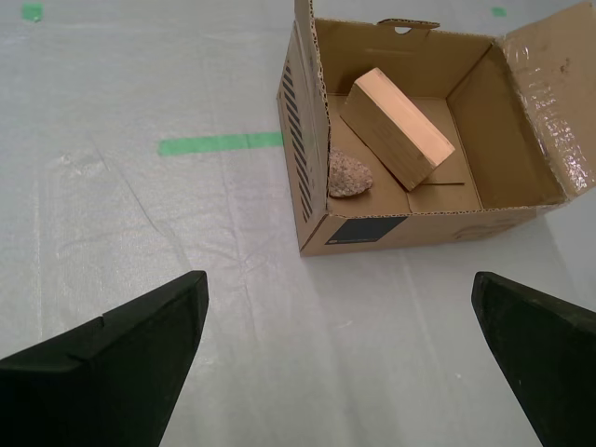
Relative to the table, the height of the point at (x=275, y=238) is 0 in.
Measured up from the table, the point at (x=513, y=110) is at 4 in.
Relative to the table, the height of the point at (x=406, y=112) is 3 in.
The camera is 14 in above the table.
